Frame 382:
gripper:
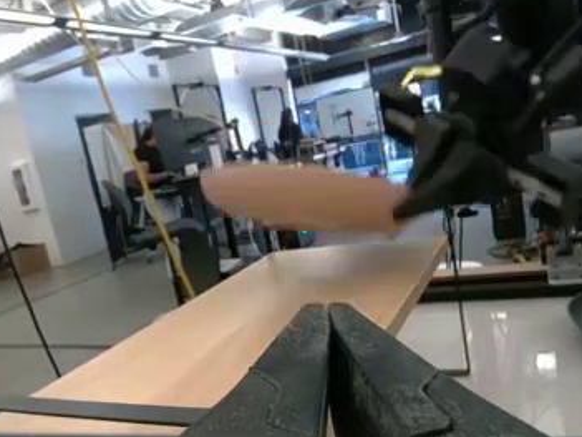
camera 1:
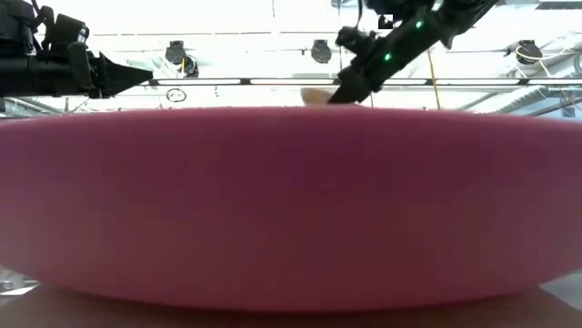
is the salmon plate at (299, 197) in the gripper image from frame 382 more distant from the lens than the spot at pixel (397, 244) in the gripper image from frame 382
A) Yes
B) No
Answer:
B
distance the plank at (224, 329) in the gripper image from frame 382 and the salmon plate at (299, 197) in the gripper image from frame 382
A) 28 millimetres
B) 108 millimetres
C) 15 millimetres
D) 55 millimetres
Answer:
B
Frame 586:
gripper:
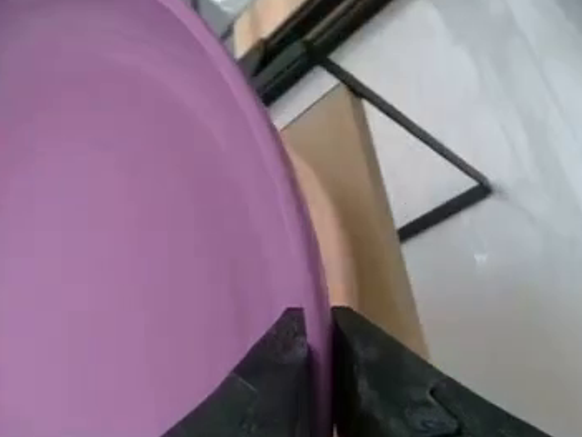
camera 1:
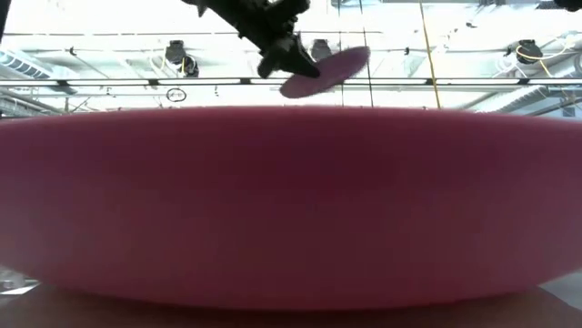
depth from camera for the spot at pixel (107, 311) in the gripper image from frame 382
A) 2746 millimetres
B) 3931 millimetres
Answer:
B
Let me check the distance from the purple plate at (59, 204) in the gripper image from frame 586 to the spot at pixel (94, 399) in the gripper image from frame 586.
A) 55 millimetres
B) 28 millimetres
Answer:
A
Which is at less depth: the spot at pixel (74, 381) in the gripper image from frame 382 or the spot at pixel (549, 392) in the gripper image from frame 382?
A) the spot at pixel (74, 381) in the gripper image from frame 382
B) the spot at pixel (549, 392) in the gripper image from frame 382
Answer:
A
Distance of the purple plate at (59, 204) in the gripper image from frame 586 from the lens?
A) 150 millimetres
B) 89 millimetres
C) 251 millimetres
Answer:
A
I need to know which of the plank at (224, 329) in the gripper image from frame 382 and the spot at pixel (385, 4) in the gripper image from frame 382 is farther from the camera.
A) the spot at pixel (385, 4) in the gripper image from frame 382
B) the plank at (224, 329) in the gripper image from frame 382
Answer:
A
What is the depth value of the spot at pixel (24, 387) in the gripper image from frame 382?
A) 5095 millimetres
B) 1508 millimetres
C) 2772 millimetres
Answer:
C
